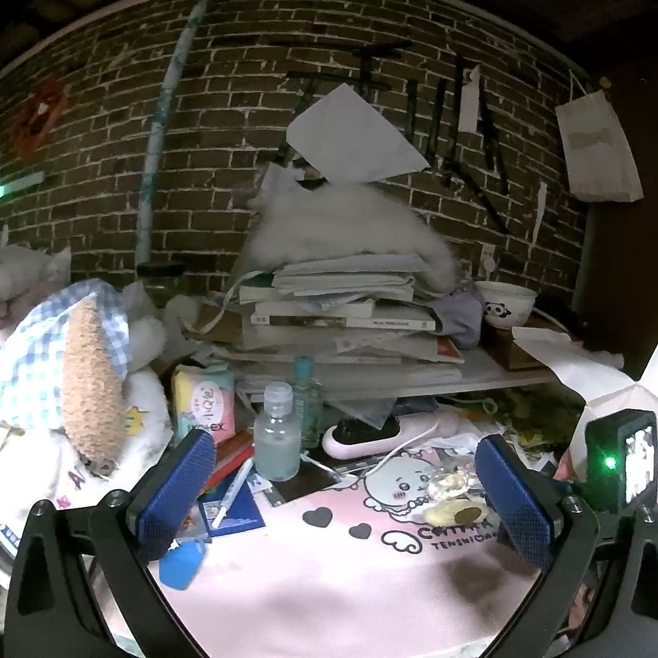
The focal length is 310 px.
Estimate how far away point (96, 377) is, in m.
0.15
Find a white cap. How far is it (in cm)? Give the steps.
Position in the image: (278, 397)
Opposite edges: (278, 381), (278, 416)
Size in pixels = 416 - 381 = 35 px
Physical size ~ 3.3 cm
Distance from the camera = focal length * physical size / size in pixels = 310 * 3.3 / 35 = 29.2 cm
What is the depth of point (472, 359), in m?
0.46
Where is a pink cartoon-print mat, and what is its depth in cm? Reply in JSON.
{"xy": [342, 581], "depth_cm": 20.3}
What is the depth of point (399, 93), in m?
0.55
